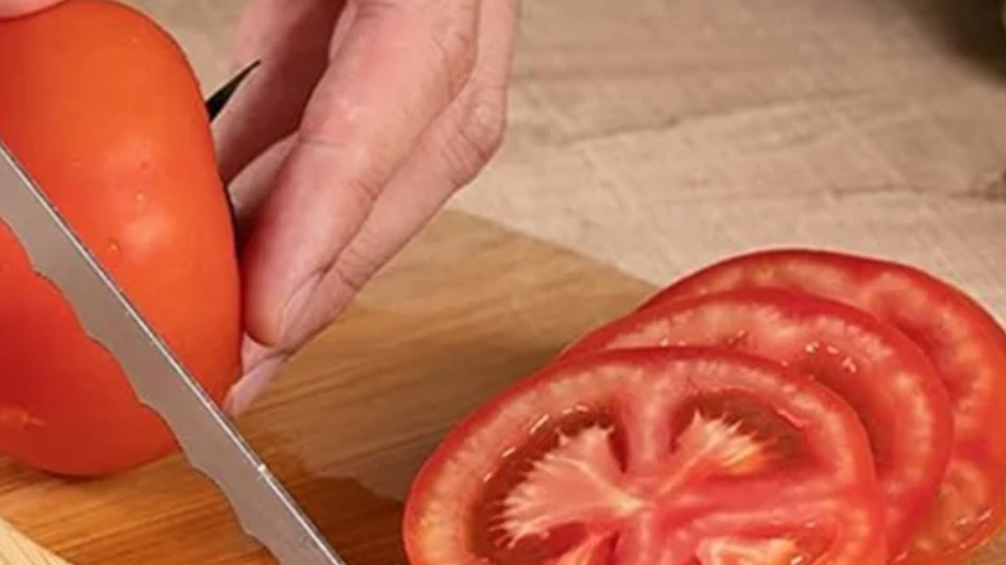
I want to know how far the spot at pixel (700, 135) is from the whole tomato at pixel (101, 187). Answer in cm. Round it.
20
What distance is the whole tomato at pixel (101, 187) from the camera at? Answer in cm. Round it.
79
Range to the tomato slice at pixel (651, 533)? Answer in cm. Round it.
76
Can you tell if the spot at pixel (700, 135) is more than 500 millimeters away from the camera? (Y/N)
Y.
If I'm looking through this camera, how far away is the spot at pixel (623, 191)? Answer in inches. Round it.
37
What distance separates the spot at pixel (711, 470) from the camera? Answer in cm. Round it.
77
